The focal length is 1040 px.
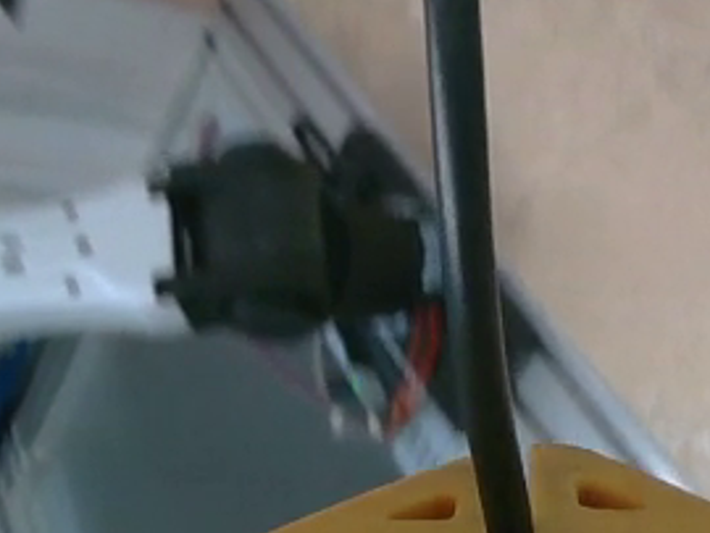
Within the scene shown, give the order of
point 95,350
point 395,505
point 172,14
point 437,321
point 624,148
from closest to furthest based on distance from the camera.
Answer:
point 395,505 < point 624,148 < point 437,321 < point 172,14 < point 95,350

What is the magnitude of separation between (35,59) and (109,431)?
0.302 m

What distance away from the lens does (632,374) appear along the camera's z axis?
0.461 meters

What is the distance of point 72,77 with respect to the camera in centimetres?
78.5

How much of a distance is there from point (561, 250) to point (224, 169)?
164 millimetres

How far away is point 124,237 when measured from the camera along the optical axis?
0.477 meters

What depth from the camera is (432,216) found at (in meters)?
0.568

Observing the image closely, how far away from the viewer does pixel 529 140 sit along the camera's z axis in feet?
1.708

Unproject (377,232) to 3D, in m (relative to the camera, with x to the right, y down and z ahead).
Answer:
(0.012, -0.018, 0.532)

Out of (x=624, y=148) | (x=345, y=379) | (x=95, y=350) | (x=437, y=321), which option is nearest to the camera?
(x=624, y=148)

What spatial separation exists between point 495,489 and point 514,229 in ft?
1.503

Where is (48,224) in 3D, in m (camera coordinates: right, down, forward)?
(-0.132, -0.020, 0.478)

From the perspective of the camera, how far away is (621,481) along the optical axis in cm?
8.5

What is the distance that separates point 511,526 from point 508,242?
45.9 centimetres

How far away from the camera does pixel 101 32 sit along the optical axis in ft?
2.532

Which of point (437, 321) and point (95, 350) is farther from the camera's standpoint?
point (95, 350)

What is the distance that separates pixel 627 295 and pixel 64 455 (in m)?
0.617

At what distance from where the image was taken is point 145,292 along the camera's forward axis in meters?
0.471

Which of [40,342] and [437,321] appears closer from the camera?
[437,321]

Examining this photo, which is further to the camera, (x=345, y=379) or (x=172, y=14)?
(x=172, y=14)

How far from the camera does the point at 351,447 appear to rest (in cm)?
62.5

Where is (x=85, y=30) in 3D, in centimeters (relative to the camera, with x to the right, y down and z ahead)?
(-19.2, -17.1, 76.4)

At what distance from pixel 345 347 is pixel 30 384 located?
489 mm
